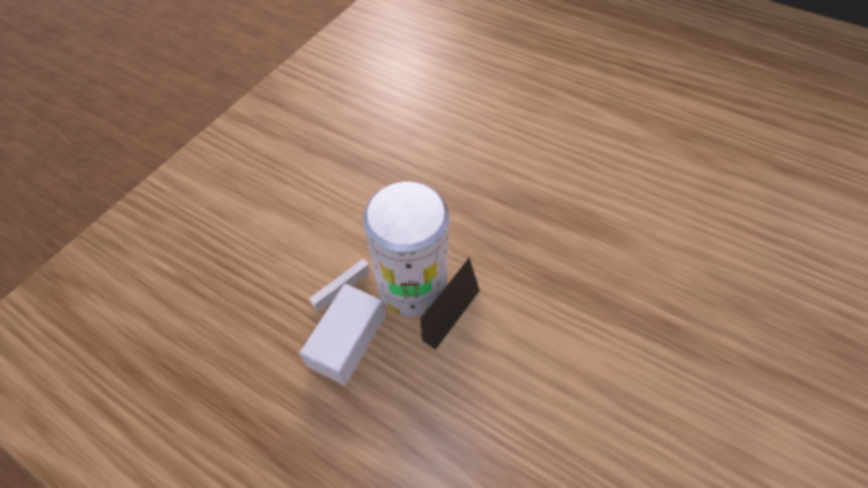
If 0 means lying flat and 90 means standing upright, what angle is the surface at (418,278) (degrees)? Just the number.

90

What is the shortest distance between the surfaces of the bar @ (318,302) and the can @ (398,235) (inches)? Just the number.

0.5

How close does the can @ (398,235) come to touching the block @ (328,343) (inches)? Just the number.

0.3

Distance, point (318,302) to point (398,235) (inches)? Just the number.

5.3

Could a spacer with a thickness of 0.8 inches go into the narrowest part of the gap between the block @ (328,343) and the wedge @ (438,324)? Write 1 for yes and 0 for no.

1

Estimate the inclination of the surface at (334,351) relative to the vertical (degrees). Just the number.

90

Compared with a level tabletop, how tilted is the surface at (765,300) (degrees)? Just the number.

0

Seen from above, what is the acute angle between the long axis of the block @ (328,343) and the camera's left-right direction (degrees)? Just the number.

64

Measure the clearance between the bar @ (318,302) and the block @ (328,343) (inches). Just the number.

0.4

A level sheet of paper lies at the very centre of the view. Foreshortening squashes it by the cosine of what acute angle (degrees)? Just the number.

33

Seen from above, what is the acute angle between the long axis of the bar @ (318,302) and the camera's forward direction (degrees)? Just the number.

48

